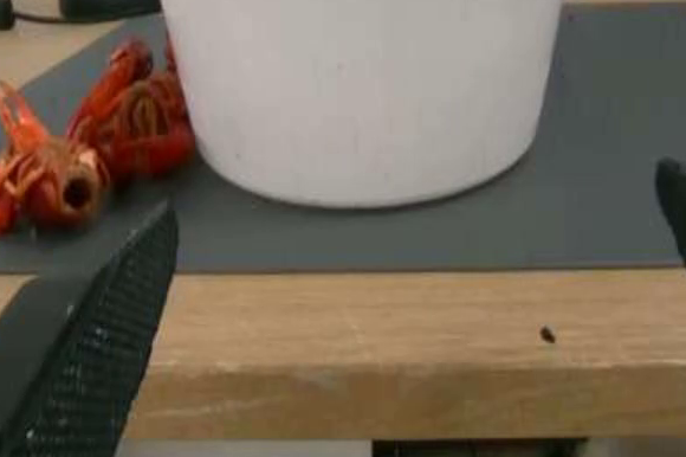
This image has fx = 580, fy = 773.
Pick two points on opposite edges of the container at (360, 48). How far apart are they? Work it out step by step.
Physical span ≈ 16.9 cm
Edges: (174, 48), (552, 48)
Span in pixels = 552 - 174 = 378 px
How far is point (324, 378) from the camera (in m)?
0.18
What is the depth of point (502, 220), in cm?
23.7
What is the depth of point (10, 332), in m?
0.08
